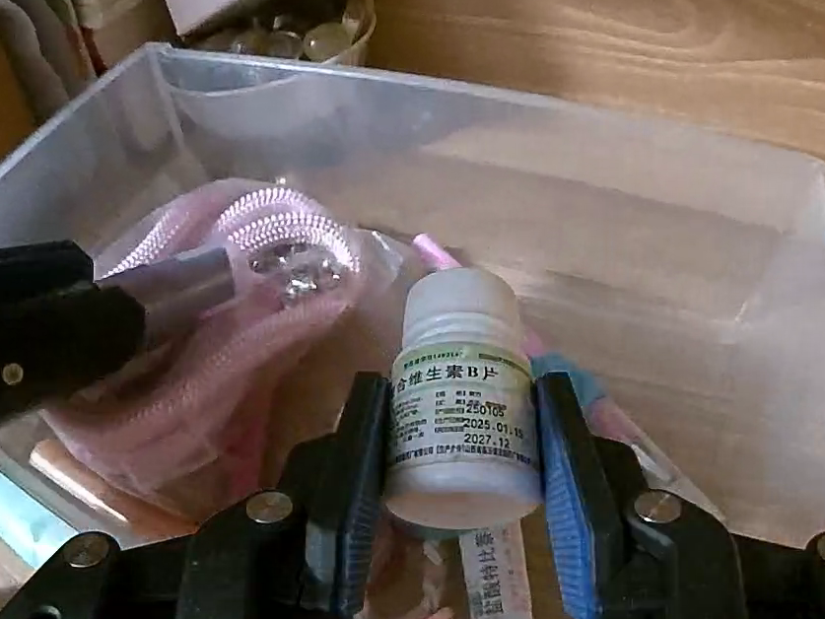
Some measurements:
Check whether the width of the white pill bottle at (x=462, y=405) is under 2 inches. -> Yes
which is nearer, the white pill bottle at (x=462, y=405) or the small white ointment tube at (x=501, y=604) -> The white pill bottle
